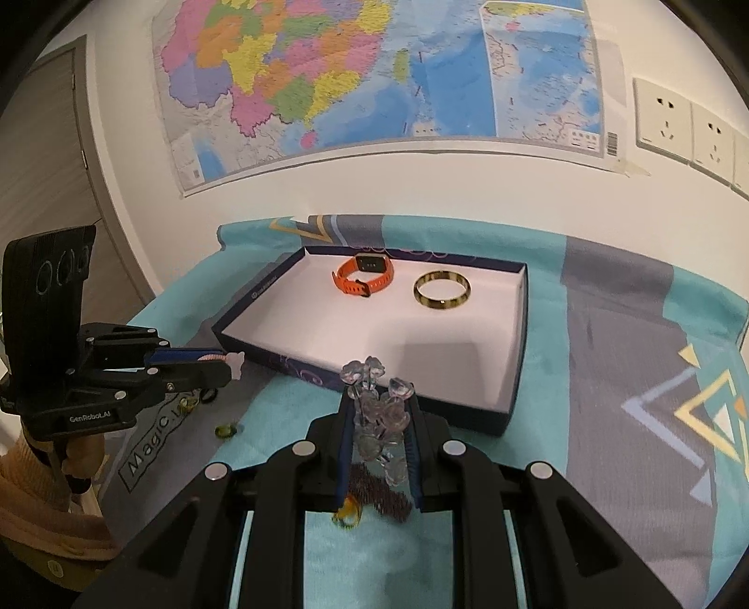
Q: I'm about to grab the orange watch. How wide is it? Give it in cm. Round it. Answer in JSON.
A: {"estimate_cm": 7}
